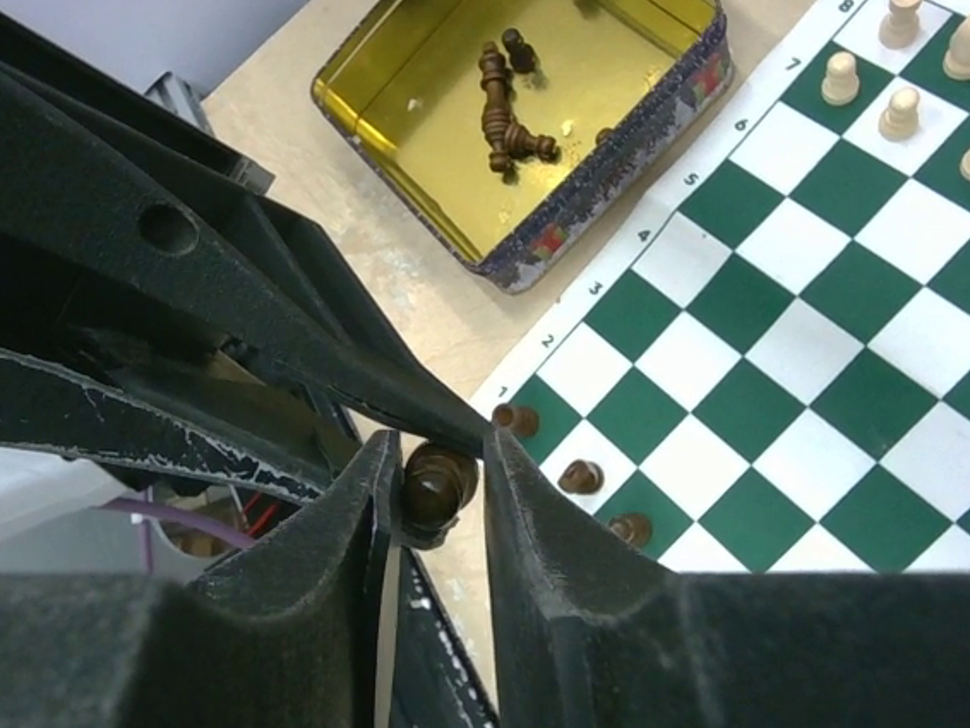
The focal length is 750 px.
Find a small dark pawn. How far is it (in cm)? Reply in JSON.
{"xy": [439, 485], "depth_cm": 15.2}
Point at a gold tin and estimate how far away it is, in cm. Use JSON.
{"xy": [616, 17], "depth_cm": 41.5}
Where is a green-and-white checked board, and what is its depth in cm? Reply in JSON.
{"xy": [844, 365], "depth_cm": 33.8}
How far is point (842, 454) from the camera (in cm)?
33.2
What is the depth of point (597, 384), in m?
0.39
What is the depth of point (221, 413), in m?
0.15
